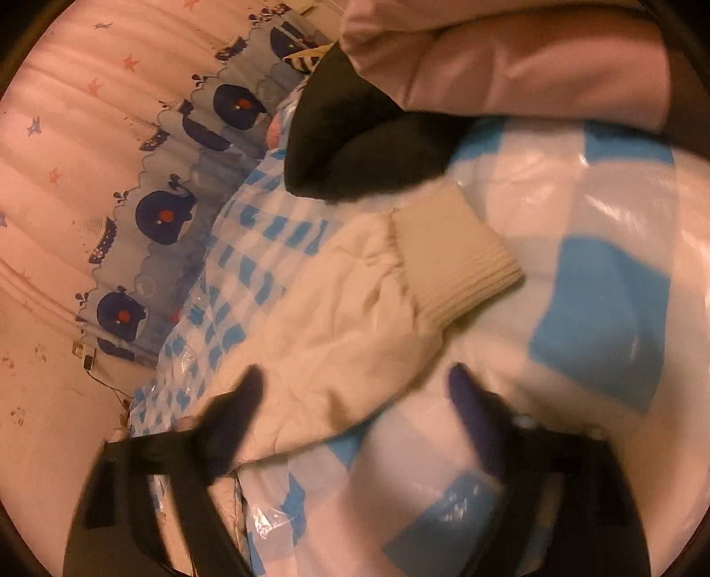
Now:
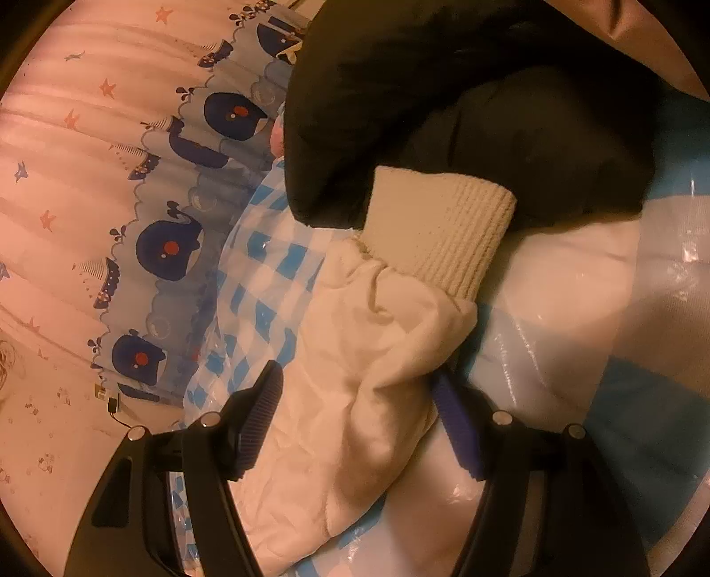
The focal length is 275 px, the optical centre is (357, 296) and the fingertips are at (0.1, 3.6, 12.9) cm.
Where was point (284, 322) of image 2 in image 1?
[264, 269]
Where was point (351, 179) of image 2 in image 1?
[322, 168]
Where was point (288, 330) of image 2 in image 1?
[267, 274]
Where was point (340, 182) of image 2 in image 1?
[317, 170]
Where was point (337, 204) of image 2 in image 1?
[312, 184]
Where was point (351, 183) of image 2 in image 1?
[322, 170]
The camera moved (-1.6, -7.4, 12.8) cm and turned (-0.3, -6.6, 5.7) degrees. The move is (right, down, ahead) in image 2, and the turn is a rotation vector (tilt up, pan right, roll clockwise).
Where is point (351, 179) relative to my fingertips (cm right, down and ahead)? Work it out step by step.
Same point in image 1: (322, 168)
Lens distortion: too large to triangulate
Estimated depth ≈ 17.0 cm
Right of the camera ≈ -0.4 cm
Down from the camera ≈ -7.7 cm
Offset = (right, down, depth) - fingertips = (-0.4, -7.7, 17.0) - (0.1, 3.6, 12.9) = (-0.5, -11.3, 4.1) cm
If I closed now, would that point be between the fingertips? no
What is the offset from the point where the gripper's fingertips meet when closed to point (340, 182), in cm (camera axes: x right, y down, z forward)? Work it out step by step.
Same point in image 1: (317, 170)
Lens distortion: too large to triangulate
Estimated depth ≈ 17.7 cm
Right of the camera ≈ -1.1 cm
Down from the camera ≈ -7.8 cm
Offset = (right, down, depth) - fingertips = (-1.1, -7.8, 17.7) - (0.1, 3.6, 12.9) = (-1.2, -11.4, 4.8) cm
If I closed now, would that point be between the fingertips? no
